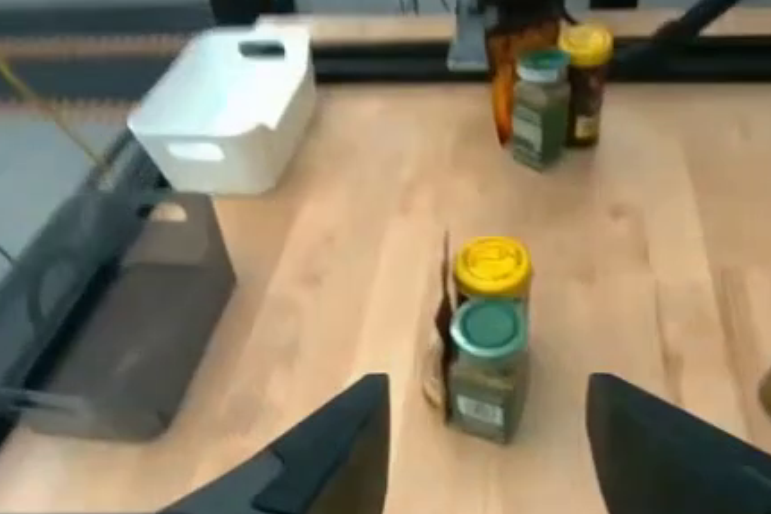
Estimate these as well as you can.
Quick one: fingertip distance to the green-lidded jar near (489,325)?
=> 8.8 inches.
